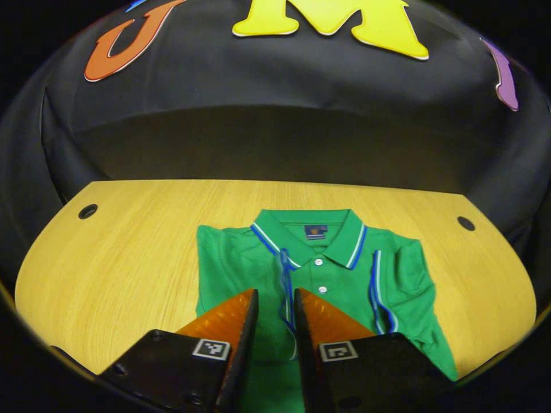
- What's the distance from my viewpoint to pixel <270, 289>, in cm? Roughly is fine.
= 17
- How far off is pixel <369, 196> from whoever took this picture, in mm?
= 320
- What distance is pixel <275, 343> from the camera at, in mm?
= 118
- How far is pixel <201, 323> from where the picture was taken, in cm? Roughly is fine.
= 8
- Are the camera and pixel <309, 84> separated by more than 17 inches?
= No
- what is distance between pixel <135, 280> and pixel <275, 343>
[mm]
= 177
